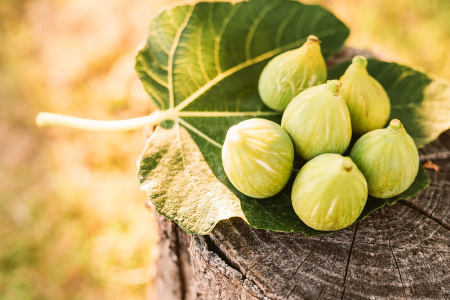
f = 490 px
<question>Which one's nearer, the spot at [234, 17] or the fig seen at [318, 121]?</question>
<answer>the fig seen at [318, 121]</answer>
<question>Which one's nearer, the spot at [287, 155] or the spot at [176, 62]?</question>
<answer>the spot at [287, 155]</answer>
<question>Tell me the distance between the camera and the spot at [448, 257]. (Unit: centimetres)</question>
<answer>30 centimetres</answer>
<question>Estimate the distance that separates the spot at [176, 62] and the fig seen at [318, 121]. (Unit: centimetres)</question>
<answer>13 centimetres</answer>
